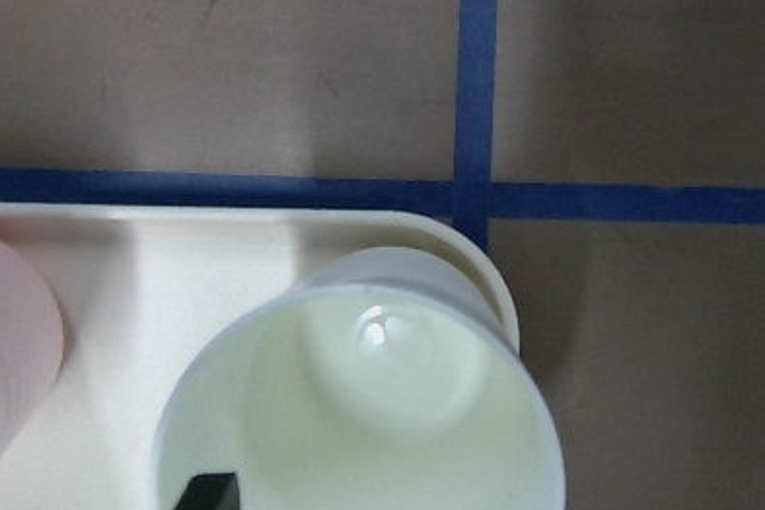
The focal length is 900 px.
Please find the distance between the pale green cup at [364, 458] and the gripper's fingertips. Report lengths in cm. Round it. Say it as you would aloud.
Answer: ten centimetres
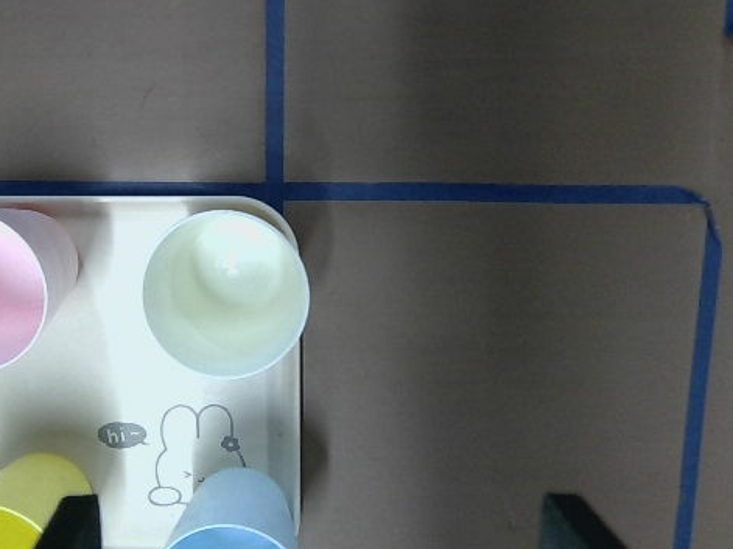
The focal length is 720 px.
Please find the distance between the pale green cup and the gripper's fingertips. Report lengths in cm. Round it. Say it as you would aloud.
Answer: twenty-five centimetres
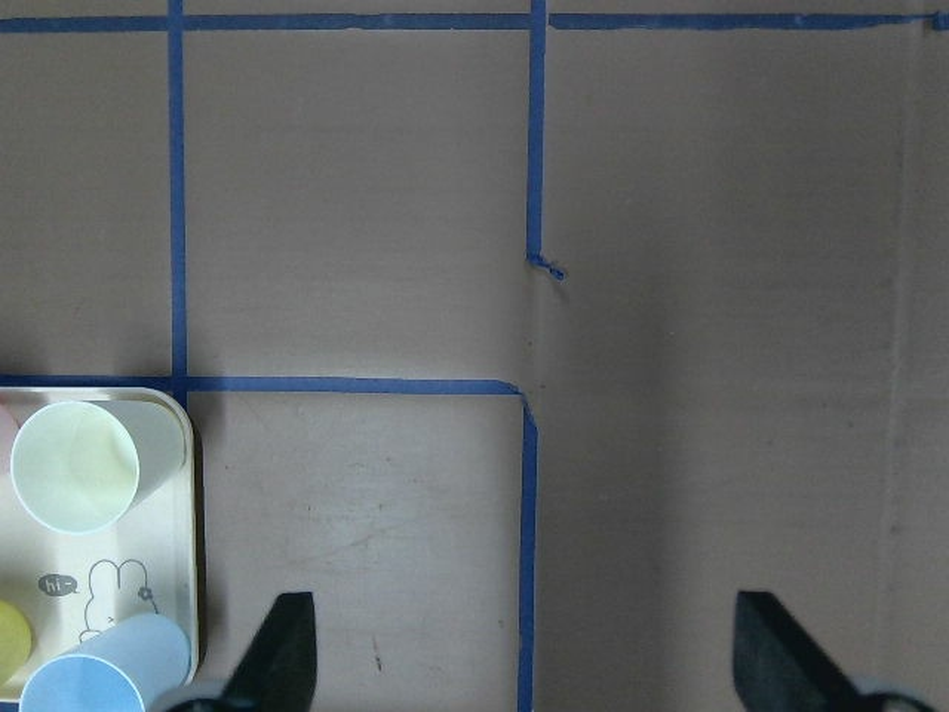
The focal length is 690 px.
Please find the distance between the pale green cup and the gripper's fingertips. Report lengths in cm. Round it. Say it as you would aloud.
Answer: thirty-nine centimetres
